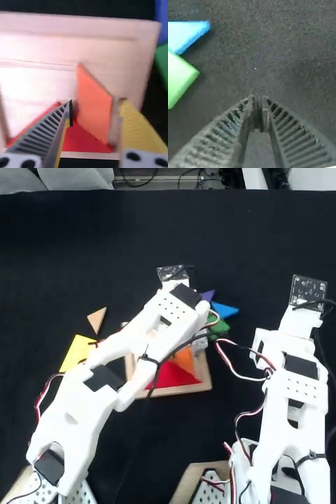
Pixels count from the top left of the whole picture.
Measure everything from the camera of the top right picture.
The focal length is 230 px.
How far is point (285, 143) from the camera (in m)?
0.09
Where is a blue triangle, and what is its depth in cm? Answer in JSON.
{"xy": [180, 33], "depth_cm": 17.9}
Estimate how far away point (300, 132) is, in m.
0.10
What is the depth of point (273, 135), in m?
0.10
